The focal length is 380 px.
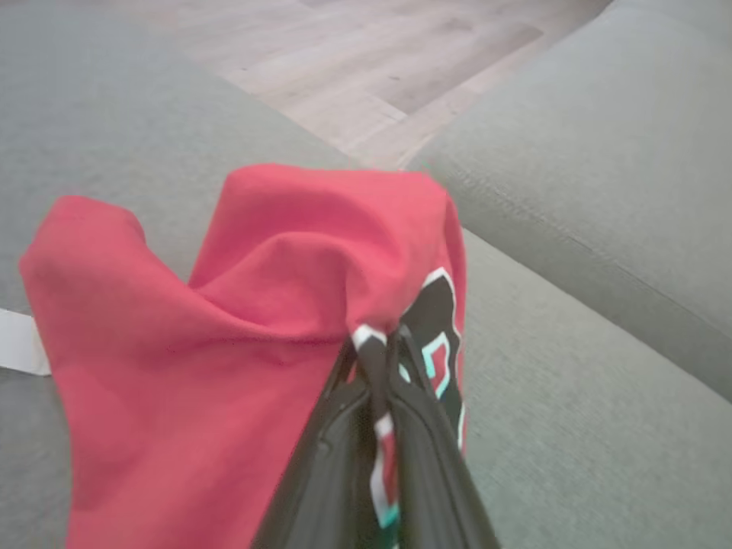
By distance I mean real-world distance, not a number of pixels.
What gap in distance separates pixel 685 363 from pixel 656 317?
0.053 metres

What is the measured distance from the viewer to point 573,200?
0.372 meters

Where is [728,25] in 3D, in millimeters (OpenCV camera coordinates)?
(1043, -721, 1047)

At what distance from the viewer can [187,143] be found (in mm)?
272

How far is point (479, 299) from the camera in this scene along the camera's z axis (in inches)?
9.20

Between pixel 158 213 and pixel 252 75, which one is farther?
pixel 252 75

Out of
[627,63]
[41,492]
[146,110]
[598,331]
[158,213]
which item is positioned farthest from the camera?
[627,63]

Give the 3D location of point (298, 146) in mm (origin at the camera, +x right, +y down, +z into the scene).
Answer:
(-54, -101, 308)

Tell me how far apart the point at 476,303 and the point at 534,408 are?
6.9 centimetres

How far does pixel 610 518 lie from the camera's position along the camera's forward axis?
0.158 metres

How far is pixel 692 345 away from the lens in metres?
0.329

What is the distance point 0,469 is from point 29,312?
7.0 cm

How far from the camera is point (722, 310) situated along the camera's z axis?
1.057 ft

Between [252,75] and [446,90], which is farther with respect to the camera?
[446,90]

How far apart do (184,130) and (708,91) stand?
30.85 inches

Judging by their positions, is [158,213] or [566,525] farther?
[158,213]

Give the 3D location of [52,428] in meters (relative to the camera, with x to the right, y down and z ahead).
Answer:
(-0.125, 0.061, 0.143)

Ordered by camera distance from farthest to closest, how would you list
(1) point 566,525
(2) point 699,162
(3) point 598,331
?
(2) point 699,162
(3) point 598,331
(1) point 566,525

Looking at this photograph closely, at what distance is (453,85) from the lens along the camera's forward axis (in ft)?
4.130

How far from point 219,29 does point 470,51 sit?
884mm

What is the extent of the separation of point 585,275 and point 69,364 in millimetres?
392

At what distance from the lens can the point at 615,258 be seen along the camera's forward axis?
0.348 m

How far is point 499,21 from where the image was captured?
173.1cm
